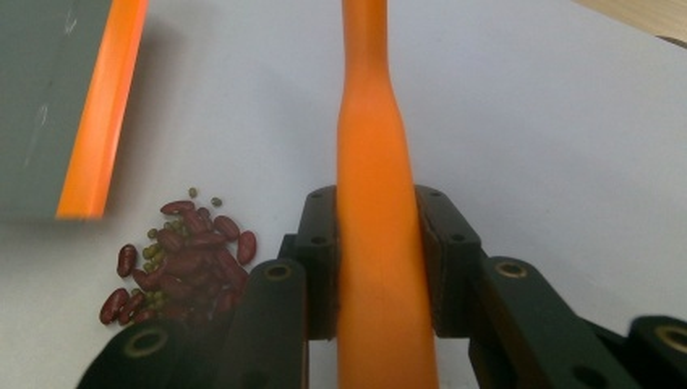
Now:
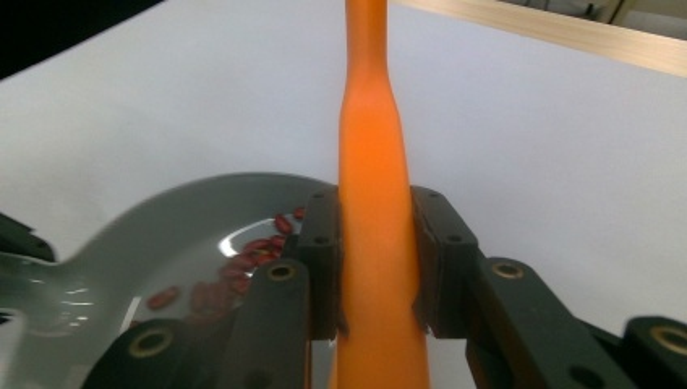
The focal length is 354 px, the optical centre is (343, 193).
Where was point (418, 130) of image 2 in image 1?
[313, 49]
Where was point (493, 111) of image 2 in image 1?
[405, 39]
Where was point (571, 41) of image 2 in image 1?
out of view
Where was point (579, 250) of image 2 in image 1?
hidden
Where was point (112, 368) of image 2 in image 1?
on the gripper
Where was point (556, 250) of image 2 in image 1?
hidden
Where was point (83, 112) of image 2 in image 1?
out of view
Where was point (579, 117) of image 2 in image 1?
[498, 59]
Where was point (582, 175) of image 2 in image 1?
[467, 121]
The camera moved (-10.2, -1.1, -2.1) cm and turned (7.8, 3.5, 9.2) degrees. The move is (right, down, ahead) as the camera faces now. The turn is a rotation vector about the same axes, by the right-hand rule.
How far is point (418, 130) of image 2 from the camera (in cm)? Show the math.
In image 1: (313, 49)
Lens distortion: small
Without the rotation = (313, 49) rotated by (-7.8, -3.5, -9.2) degrees = (275, 109)
Disparity in x = 275 - 418 = -143 px
Pixels from centre = 275 - 343 = -68 px
Depth = (focal length * move right - pixels from centre * move ahead) / disparity = (354 * (-10.2) - (-68) * (-2.1)) / (-143) = (-3610.8 - 142.8) / (-143) = -3753.6 / (-143) = 26.2 cm
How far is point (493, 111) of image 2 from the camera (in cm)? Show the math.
In image 1: (405, 39)
Lens distortion: small
Without the rotation = (405, 39) rotated by (-7.8, -3.5, -9.2) degrees = (360, 88)
Disparity in x = 360 - 493 = -133 px
Pixels from centre = 360 - 343 = 17 px
Depth = (focal length * move right - pixels from centre * move ahead) / disparity = (354 * (-10.2) - 17 * (-2.1)) / (-133) = (-3610.8 - (-35.7)) / (-133) = -3575.1 / (-133) = 26.9 cm
